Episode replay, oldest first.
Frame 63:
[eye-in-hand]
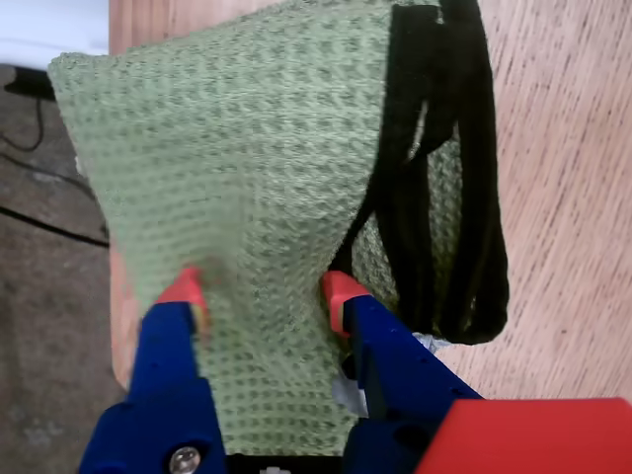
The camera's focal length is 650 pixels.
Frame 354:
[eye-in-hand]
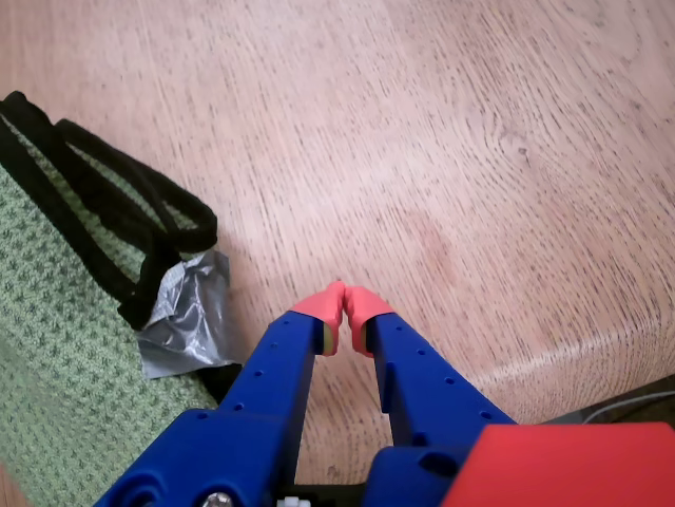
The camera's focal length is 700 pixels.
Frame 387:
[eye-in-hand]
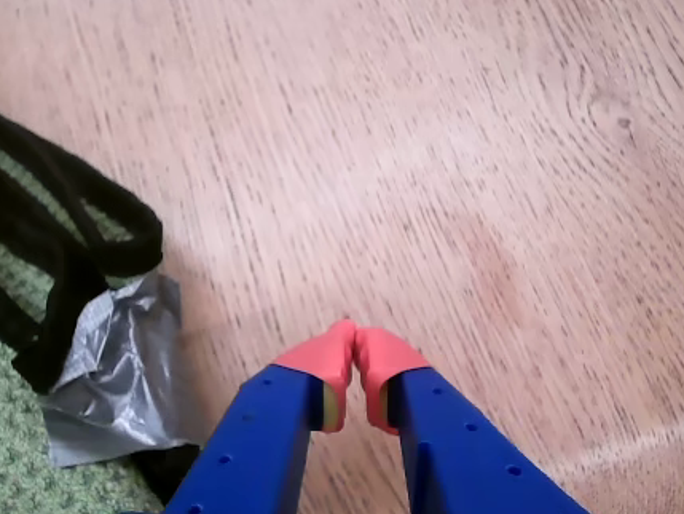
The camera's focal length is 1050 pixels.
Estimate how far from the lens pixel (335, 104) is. Its depth is about 509 mm.
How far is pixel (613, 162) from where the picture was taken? About 480 mm from the camera.
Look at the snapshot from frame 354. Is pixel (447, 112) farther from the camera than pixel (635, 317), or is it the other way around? It's pixel (447, 112).
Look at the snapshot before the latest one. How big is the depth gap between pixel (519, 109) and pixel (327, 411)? Approximately 93 mm.
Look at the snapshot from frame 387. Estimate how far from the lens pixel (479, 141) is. Close to 492 mm.
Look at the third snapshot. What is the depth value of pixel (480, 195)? The camera is 479 mm from pixel (480, 195).
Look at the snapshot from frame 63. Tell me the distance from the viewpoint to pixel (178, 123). It's about 195 mm away.
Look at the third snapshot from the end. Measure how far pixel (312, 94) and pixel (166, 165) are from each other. Estimated: 51 mm.
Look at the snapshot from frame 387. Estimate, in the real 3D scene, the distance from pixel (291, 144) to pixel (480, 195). It comes to 94 mm.
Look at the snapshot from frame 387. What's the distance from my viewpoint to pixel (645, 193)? Pixel (645, 193) sits about 471 mm away.
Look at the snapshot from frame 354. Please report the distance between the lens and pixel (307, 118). That's 497 mm.
